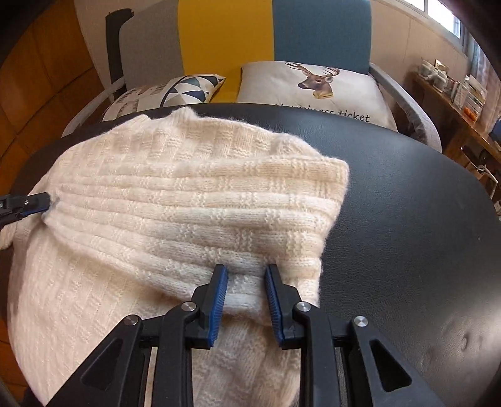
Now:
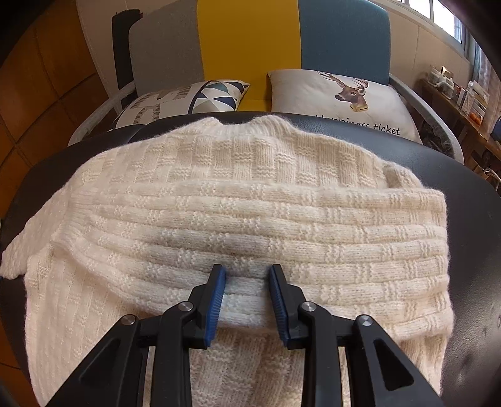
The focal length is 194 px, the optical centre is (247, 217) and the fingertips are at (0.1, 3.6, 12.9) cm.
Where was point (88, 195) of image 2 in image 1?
[64, 180]
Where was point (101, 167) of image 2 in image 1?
[71, 156]
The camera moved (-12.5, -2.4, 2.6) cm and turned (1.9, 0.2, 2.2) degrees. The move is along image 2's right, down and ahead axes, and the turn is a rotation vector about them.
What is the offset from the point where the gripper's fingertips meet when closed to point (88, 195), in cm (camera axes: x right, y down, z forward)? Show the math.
Same point in image 1: (64, 180)
Lens distortion: too large to triangulate
Estimated depth ≈ 16.8 cm
Right of the camera ≈ -18.4 cm
Down from the camera ≈ -2.5 cm
From the fingertips = (right, down, depth) − fingertips = (-18.4, -2.5, 16.8) − (0.1, 3.6, 12.9) = (-18.5, -6.1, 3.9) cm
Is that point where the fingertips would close? no
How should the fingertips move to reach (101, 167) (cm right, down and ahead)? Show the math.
Same point in image 1: (71, 156)
Lens distortion: too large to triangulate
Estimated depth ≈ 20.1 cm
Right of the camera ≈ -19.8 cm
Down from the camera ≈ -6.7 cm
From the fingertips = (right, down, depth) − fingertips = (-19.8, -6.7, 20.1) − (0.1, 3.6, 12.9) = (-19.9, -10.3, 7.2) cm
Is that point where the fingertips would close? no
